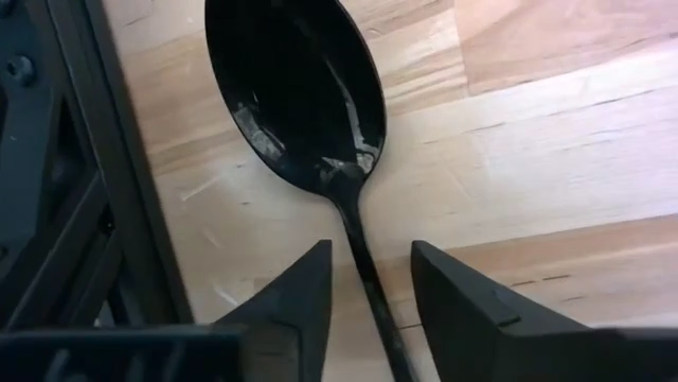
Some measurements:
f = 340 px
* **approach-axis distance from the jaw tips to the dark frame rail at (117,191):** 12 millimetres.
* **left-right and up-down from the gripper's centerline to the black spoon at (302,101):** Left: 21 millimetres; up: 47 millimetres.
* **claw alignment to the dark frame rail at (117,191):** Left: 87 millimetres; up: 17 millimetres.
